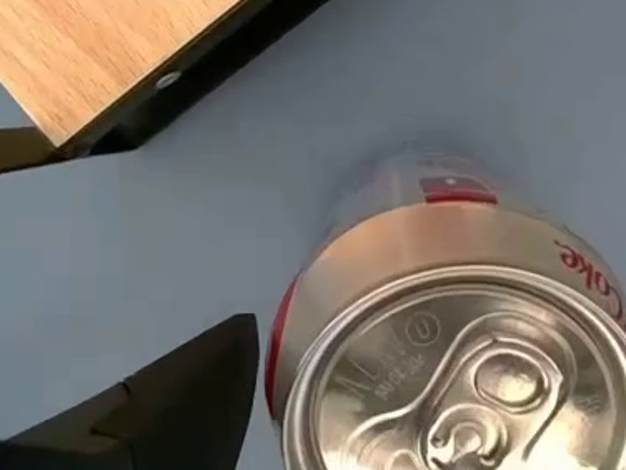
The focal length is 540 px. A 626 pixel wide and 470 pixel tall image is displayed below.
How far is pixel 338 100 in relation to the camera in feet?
0.60

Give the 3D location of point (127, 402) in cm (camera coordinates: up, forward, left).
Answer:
(-2.2, 7.3, 2.4)

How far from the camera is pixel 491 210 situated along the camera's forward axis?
86 mm

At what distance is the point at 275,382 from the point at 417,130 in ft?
0.39

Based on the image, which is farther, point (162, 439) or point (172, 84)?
point (172, 84)

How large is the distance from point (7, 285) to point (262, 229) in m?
0.10

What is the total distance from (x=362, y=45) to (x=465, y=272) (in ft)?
0.40

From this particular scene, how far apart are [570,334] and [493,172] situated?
0.11 meters

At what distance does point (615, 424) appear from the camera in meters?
0.08

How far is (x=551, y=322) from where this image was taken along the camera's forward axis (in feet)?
0.25

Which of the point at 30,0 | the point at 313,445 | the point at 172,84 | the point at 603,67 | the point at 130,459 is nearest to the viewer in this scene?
the point at 130,459

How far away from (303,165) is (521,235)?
11.7 cm

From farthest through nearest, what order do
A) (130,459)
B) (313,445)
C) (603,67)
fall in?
(603,67)
(313,445)
(130,459)

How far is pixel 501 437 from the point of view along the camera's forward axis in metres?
0.08

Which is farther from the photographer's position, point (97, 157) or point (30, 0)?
point (97, 157)

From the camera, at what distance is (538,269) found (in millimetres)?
77

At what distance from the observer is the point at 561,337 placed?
0.08 metres

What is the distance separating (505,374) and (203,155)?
0.14 m

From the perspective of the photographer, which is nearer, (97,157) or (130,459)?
(130,459)

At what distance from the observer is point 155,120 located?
7.62 inches

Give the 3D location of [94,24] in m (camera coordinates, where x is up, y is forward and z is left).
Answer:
(0.050, 0.140, 0.051)

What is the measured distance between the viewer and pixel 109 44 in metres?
0.14

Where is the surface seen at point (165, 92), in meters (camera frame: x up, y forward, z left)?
(0.047, 0.191, 0.048)
